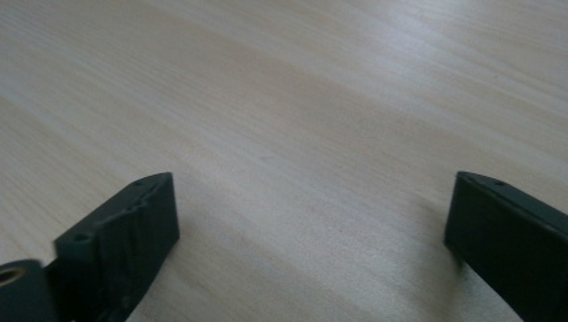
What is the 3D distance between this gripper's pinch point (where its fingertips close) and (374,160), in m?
0.03

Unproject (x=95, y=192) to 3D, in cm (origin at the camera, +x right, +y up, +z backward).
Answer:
(-7.2, -1.2, -11.1)

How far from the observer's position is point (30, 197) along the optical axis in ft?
0.36

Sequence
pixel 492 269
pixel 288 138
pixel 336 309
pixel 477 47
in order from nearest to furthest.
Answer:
pixel 492 269, pixel 336 309, pixel 288 138, pixel 477 47

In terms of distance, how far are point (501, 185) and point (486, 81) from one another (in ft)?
0.27

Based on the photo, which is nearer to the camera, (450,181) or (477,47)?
(450,181)

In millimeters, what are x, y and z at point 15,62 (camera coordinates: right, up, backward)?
(-130, 48, -140)

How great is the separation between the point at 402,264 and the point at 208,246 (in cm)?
6.7

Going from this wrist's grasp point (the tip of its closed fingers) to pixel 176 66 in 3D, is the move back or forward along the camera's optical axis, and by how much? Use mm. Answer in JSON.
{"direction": "forward", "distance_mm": 26}

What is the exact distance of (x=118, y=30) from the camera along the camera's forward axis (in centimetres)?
15.0

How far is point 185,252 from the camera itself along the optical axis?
10.1 cm

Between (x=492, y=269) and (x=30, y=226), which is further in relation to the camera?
(x=30, y=226)

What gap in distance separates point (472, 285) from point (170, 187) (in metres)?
0.10

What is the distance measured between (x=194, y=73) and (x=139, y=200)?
86 millimetres

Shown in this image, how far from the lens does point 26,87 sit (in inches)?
5.27

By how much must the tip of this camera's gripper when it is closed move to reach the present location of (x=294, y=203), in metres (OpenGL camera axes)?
(-0.005, -0.009, 0.004)

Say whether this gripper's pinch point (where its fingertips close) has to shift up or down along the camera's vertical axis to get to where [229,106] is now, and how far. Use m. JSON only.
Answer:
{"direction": "up", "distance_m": 0.030}

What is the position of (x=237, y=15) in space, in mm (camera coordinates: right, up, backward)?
(-24, 77, -154)

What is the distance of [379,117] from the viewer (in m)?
0.12

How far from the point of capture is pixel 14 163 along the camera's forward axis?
116mm

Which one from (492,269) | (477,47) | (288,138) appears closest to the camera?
(492,269)

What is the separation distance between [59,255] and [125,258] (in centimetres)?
1.3

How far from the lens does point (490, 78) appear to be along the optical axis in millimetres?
133

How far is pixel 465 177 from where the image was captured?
0.253ft

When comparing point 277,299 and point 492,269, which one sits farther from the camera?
point 277,299

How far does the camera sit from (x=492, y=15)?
152 mm

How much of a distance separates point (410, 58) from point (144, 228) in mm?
134
